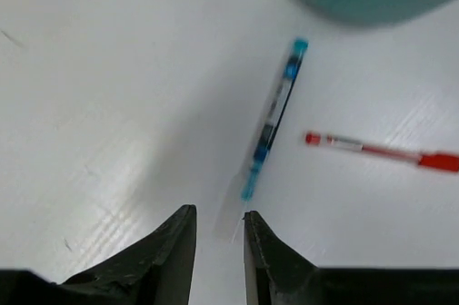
Prompt: From the jaws, how far left or right is the blue pen @ (300, 45)? Give it in centimeters. No need to be exact.
Response: 5 to the right

Prompt: How far does the hand need to go straight ahead to be even with the red pen @ (449, 162)? Give it in centimeters. No need to be exact. Digits only.
Response: 9

Prompt: For alignment with the red pen @ (449, 162), is a left correction of the hand required?
Response: no

